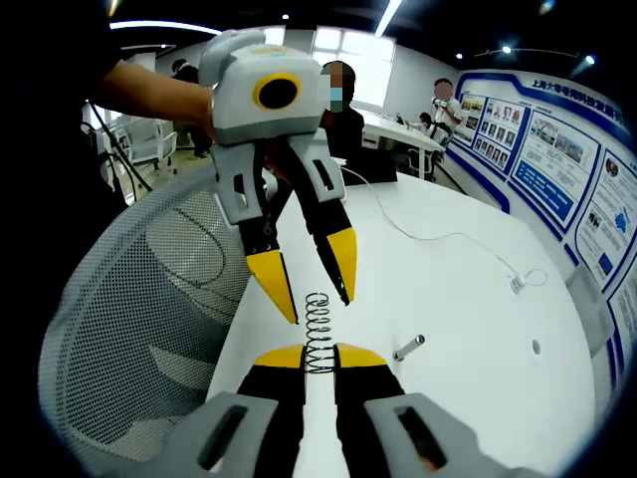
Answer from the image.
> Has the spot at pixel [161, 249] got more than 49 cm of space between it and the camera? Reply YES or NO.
NO
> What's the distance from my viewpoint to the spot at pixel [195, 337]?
About 23 cm
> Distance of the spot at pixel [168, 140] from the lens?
About 157 cm
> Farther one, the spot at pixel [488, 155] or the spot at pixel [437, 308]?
The spot at pixel [488, 155]
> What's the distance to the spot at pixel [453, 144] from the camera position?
About 332 cm
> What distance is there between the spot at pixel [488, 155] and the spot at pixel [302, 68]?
About 361 cm
